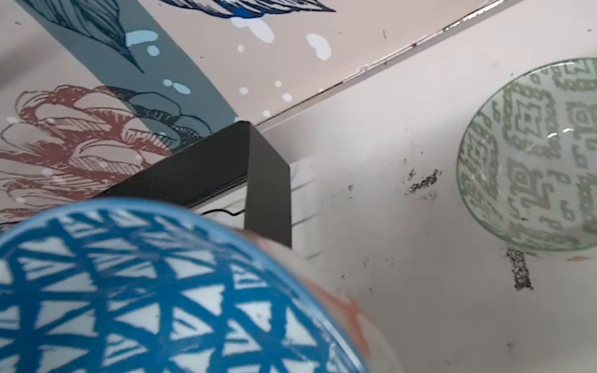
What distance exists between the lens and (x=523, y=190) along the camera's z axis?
0.886 feet

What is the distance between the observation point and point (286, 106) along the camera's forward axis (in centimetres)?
52.9

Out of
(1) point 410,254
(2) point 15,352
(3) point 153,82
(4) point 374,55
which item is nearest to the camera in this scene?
(2) point 15,352

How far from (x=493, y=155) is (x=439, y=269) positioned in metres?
0.076

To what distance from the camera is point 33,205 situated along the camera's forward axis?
64.0 centimetres

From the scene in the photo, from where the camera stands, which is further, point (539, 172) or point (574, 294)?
point (539, 172)

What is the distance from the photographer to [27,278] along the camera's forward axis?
0.121 m

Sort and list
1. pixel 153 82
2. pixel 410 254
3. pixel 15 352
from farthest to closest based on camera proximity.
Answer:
pixel 153 82, pixel 410 254, pixel 15 352

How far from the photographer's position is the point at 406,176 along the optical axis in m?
0.353

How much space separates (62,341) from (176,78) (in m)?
0.414

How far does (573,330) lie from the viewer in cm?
22.4

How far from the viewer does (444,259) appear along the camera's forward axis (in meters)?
0.295

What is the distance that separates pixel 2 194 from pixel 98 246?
1.883 feet

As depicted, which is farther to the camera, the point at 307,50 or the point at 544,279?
the point at 307,50

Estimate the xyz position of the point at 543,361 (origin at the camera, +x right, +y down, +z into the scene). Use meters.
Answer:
(0.127, 0.086, 0.226)

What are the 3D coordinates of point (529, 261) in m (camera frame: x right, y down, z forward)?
(0.136, 0.042, 0.259)

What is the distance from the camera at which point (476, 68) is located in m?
0.373

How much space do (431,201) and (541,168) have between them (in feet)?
0.263

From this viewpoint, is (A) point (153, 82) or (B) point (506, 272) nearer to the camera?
(B) point (506, 272)

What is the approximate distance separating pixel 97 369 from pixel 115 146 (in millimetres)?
468

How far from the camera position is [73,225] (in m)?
0.112

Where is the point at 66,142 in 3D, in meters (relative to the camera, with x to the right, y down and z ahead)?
(-0.226, -0.041, 0.579)

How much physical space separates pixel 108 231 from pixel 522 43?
346 millimetres
